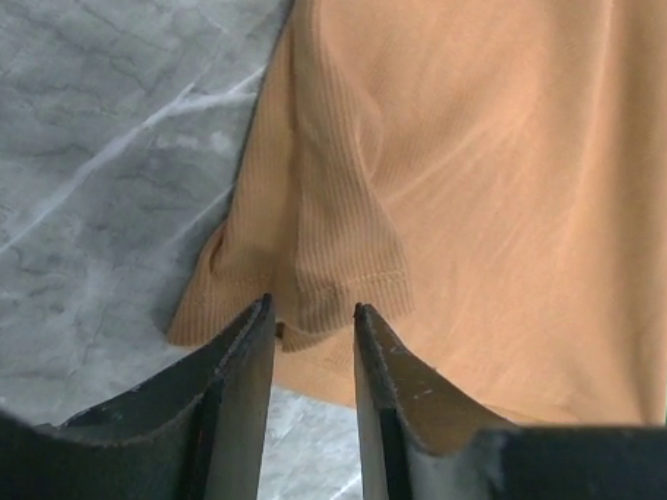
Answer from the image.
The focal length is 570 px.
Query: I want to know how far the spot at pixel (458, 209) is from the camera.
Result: 0.217 meters.
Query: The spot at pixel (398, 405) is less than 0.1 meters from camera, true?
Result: Yes.
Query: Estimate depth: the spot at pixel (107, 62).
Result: 0.123 meters.
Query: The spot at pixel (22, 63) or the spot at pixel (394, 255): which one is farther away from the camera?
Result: The spot at pixel (394, 255).
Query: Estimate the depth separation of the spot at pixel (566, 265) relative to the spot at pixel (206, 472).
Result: 0.209 meters.
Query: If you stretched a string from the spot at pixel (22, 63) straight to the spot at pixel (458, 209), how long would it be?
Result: 0.152 meters.
